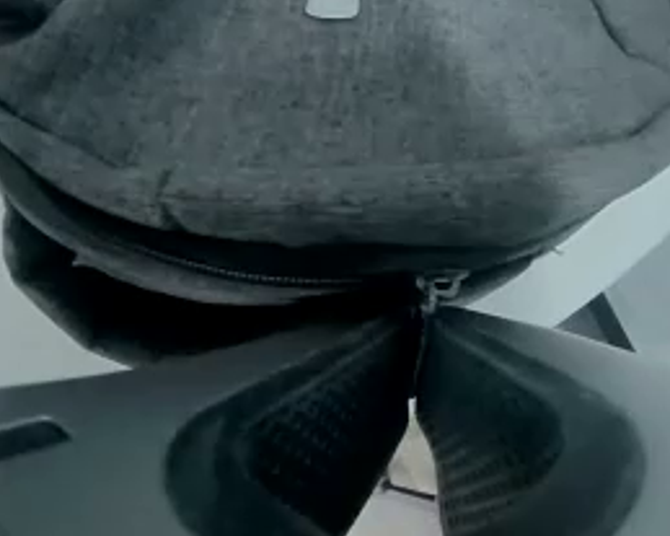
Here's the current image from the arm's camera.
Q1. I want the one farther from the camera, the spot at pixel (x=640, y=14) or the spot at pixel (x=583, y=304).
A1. The spot at pixel (x=583, y=304)

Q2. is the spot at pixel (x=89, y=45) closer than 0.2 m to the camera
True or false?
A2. True

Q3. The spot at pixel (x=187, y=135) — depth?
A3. 0.123 m

